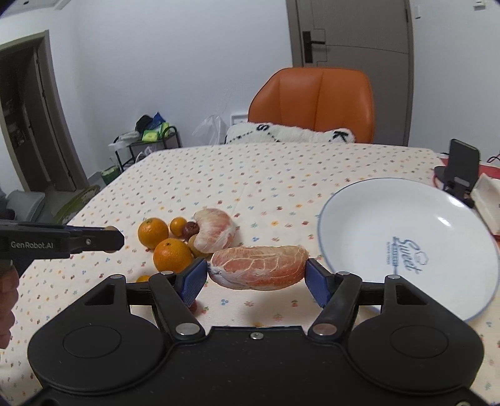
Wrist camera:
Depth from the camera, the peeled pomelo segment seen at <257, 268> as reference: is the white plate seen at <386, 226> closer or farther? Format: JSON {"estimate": "farther"}
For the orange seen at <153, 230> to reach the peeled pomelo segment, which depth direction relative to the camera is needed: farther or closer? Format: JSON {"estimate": "closer"}
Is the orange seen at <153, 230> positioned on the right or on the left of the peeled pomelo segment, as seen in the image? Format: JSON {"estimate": "left"}
